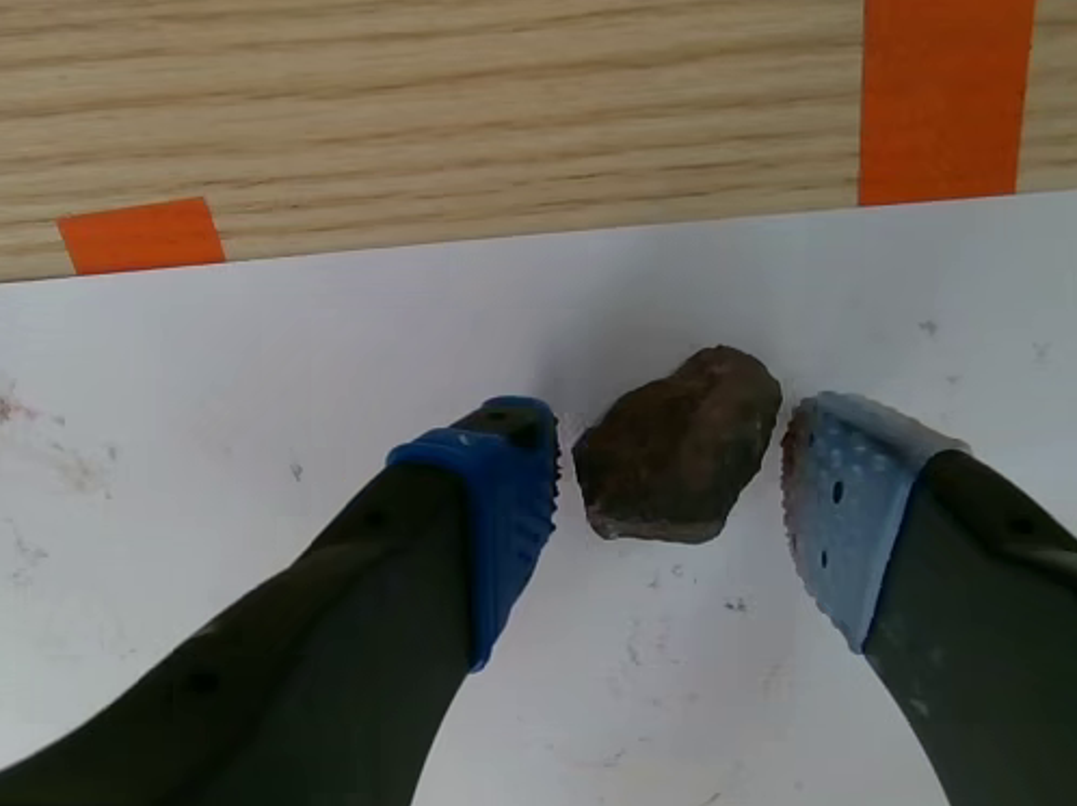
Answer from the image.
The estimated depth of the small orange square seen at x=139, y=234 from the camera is 10.9 cm.
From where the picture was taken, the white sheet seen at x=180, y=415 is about 11.8 cm away.
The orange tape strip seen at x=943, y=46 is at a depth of 10.1 cm.
